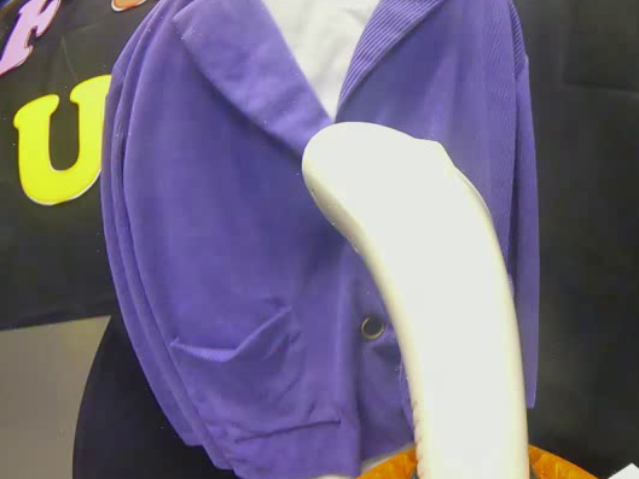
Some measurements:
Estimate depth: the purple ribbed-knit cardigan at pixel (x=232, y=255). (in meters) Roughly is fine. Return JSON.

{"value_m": 0.32}

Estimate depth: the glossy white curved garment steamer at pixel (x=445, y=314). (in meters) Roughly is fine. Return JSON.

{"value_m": 0.10}

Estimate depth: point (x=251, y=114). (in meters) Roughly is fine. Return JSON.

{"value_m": 0.27}

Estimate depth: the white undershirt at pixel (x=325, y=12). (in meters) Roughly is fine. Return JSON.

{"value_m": 0.28}

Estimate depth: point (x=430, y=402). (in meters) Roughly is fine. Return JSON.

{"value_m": 0.10}

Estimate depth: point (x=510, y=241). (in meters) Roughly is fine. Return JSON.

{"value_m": 0.35}

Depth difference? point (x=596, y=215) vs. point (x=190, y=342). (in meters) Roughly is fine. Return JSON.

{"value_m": 0.31}

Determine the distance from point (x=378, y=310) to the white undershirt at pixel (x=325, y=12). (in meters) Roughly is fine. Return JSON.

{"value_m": 0.29}

